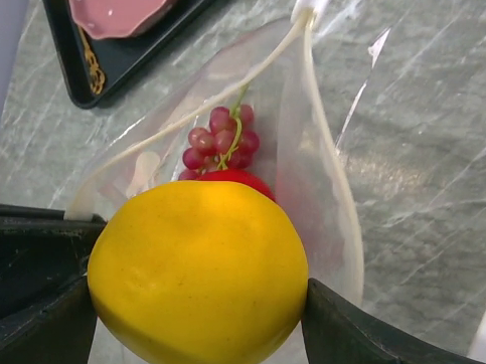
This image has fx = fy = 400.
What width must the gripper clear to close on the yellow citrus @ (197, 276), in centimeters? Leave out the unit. 6.9
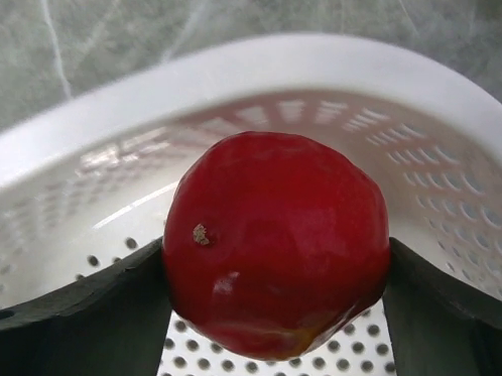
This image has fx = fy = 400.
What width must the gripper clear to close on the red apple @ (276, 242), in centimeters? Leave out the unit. 6.6
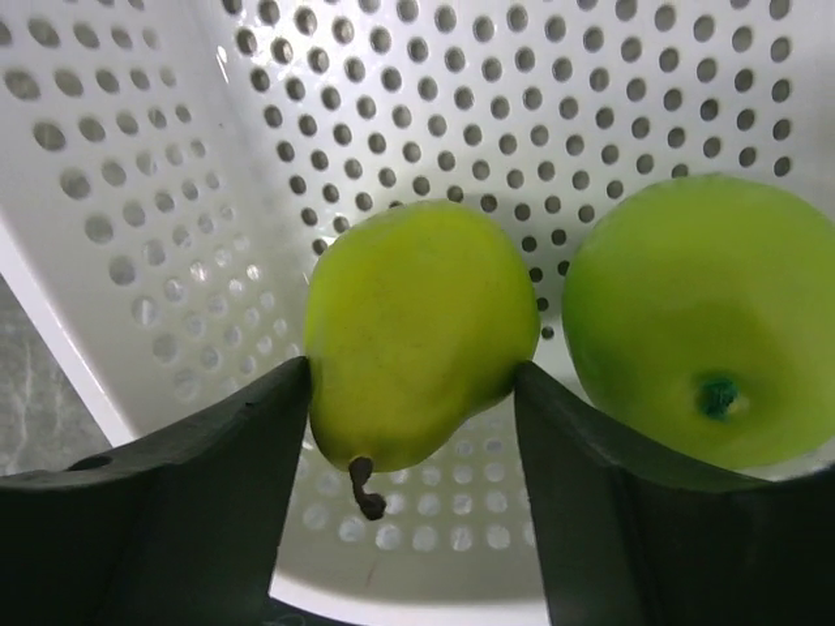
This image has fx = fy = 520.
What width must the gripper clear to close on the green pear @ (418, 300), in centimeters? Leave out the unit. 7.3
